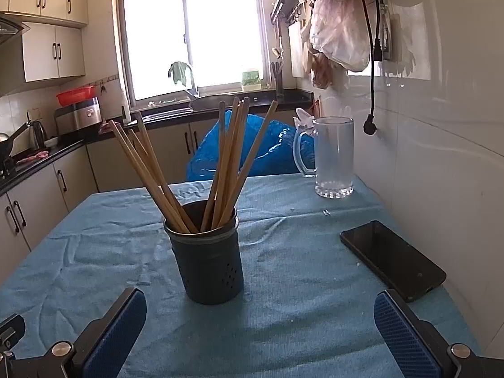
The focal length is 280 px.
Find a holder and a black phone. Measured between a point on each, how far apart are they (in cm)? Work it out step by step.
Holder: pixel (206, 259), depth ≈ 27.9 cm
Black phone: pixel (393, 259), depth ≈ 33.5 cm
Offset in the image plane ≈ 23.4 cm
Depth offset = 33.5 - 27.9 = 5.6 cm
Total distance = sqrt(offset in the image plane^2 + depth offset^2) = sqrt(23.4^2 + 5.6^2) = 24.1 cm
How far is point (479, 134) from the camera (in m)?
0.31
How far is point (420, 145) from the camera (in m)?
0.49
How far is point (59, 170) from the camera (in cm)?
122.6
